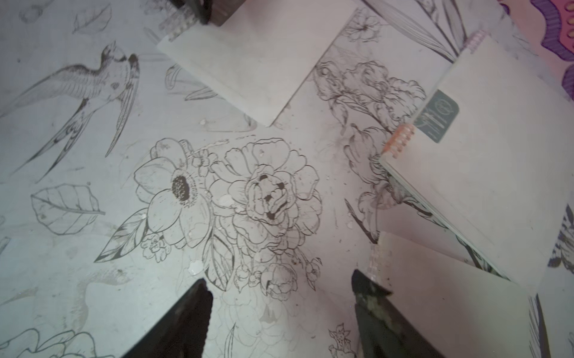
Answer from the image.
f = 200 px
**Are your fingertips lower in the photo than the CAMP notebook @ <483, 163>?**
Yes

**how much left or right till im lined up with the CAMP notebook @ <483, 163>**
Right: 226 mm

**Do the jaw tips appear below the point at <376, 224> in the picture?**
Yes

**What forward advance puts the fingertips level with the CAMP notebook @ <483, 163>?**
Roughly 149 mm

